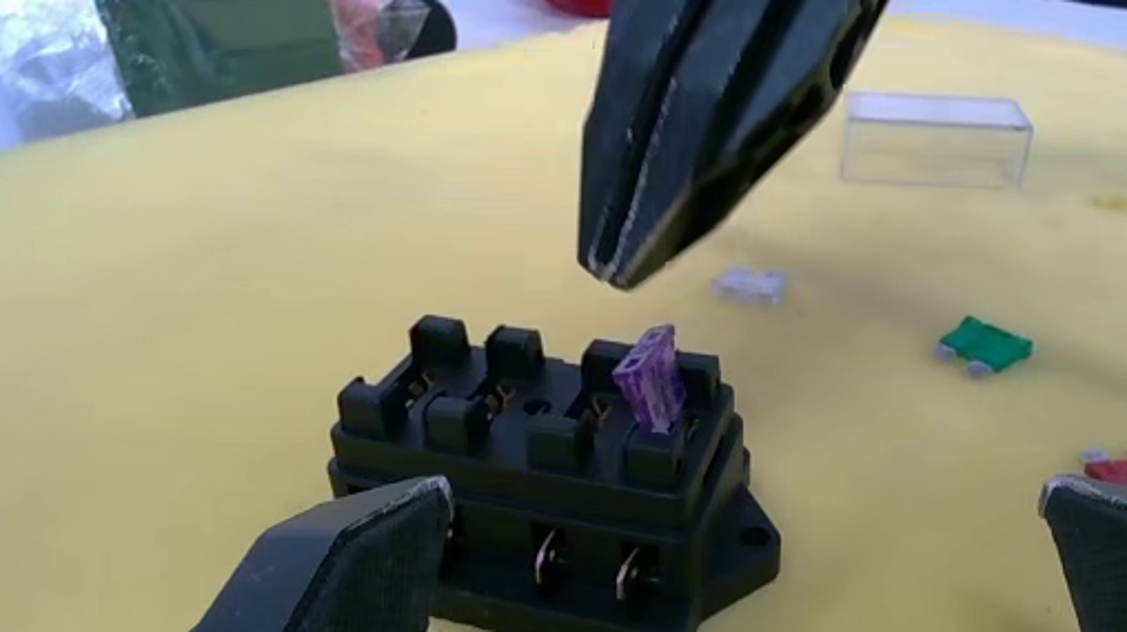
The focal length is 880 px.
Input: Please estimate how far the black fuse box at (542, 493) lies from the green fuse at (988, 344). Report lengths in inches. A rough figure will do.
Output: approx. 5in
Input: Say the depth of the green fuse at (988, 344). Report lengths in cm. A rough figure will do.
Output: approx. 21cm
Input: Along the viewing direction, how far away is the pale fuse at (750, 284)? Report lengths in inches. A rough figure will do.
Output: approx. 10in
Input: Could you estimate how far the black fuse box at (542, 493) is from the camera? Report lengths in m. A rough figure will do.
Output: approx. 0.14m
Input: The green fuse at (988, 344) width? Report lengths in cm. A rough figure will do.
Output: approx. 2cm
